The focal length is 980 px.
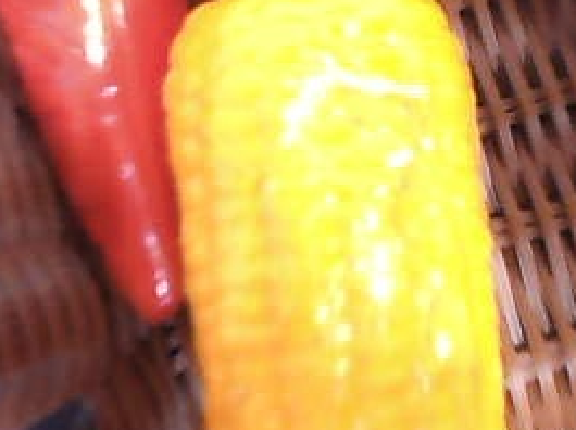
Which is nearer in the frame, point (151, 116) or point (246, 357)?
point (246, 357)

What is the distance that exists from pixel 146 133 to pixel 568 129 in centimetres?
7.7

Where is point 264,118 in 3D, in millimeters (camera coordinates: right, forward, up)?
(-3, 136, 13)

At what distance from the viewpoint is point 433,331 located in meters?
0.137

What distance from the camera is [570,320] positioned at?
0.179m

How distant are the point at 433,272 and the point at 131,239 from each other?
53mm

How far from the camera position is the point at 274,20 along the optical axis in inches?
5.41

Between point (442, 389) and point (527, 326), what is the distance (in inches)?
1.86

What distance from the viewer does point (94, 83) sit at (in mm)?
159

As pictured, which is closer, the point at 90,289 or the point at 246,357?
the point at 246,357

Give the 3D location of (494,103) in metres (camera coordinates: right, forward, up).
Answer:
(0.038, 0.181, 0.021)

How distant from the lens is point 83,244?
0.171 metres

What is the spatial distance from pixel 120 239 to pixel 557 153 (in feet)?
0.264

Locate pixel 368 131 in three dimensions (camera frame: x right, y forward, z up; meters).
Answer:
(0.011, 0.134, 0.011)

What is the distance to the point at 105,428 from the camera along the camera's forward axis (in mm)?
164

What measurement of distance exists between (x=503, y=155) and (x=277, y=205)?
0.199ft

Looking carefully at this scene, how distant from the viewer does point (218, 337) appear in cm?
14.6

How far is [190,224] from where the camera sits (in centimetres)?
14.8

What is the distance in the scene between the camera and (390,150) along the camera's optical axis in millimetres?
135

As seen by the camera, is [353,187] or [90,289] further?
[90,289]

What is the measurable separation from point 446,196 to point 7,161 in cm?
7.3
